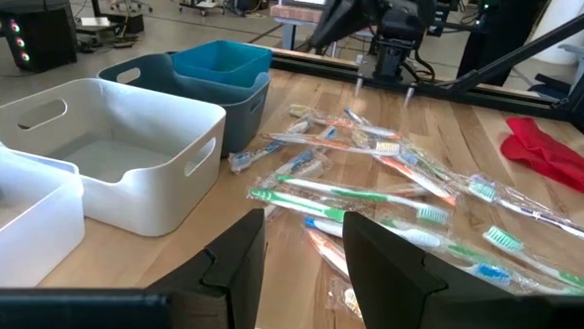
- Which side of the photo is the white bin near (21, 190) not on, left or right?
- right
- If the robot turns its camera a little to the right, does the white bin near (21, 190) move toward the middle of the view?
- no
